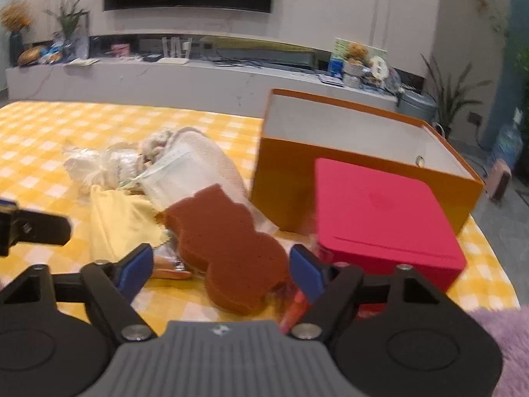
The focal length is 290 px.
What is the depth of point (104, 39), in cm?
192.1
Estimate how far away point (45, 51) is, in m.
1.87
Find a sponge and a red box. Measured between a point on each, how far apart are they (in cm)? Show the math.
Sponge: at (227, 248), depth: about 24.1 cm
Red box: at (382, 221), depth: about 16.8 cm
Offset across the image: about 10.5 cm
Depth offset = 24.1 - 16.8 = 7.3 cm
Straight-line distance = sqrt(offset across the image^2 + depth offset^2) = sqrt(10.5^2 + 7.3^2) = 12.8 cm
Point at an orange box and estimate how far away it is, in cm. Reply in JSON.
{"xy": [285, 184], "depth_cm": 29.6}
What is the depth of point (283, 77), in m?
1.61
